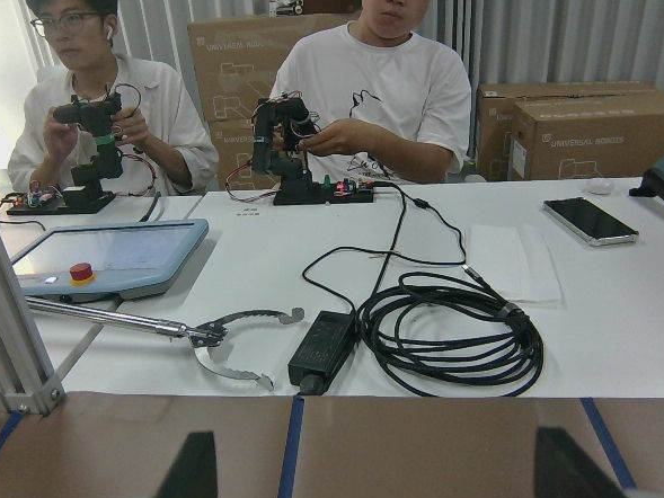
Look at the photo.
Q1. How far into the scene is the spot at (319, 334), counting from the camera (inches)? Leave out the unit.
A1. 24

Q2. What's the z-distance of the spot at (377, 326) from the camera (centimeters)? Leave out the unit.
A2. 64

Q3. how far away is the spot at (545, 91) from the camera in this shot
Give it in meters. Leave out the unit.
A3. 2.89

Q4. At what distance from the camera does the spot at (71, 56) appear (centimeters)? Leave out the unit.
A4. 131

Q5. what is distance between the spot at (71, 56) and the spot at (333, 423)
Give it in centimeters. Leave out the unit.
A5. 127

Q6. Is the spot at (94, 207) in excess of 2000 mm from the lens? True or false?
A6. False

